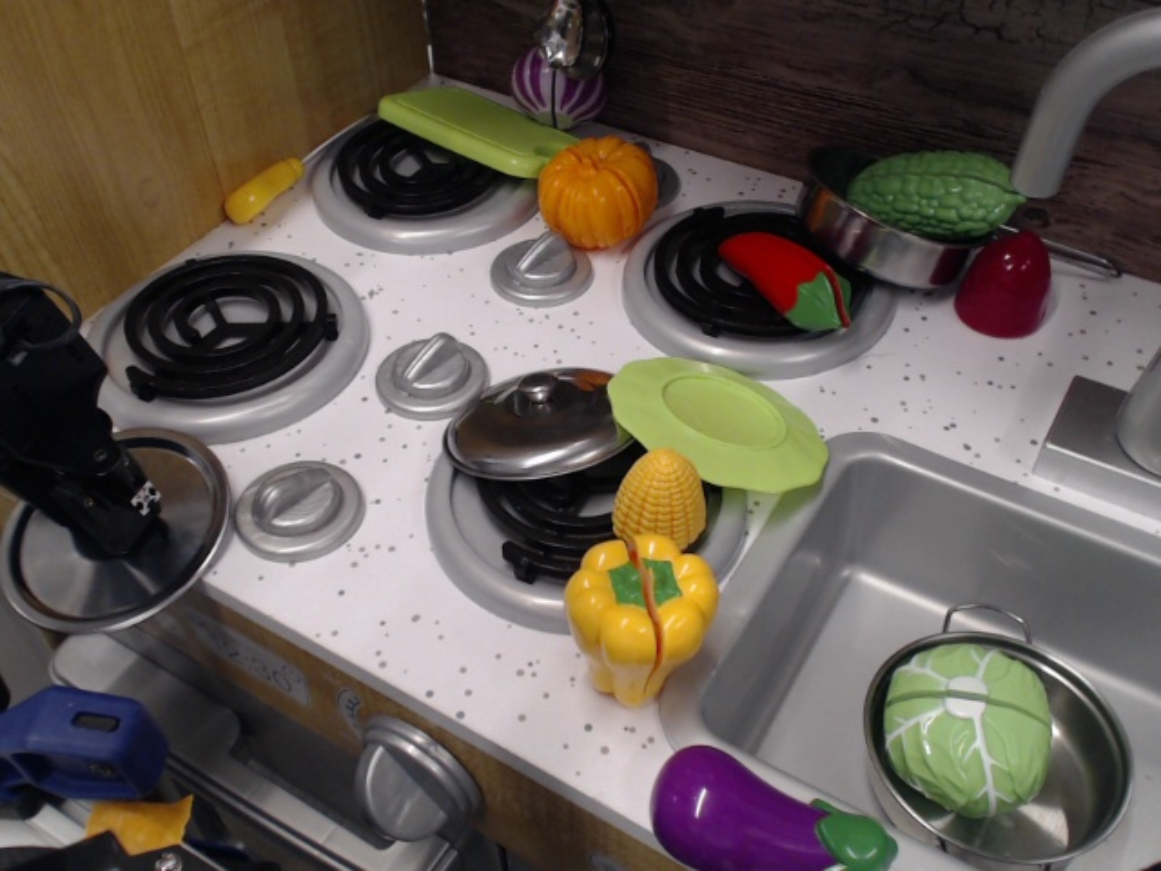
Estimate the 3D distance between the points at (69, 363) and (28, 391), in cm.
1.9
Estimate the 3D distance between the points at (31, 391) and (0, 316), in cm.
2.8
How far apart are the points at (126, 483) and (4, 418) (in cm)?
4.6
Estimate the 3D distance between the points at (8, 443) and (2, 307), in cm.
4.9
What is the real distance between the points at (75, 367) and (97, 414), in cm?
1.9
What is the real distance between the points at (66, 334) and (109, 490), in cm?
5.9
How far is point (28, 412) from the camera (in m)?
0.395
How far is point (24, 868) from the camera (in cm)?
26.4
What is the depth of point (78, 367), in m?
0.409
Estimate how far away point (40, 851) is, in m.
0.267
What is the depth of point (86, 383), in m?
0.415
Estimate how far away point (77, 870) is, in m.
0.264
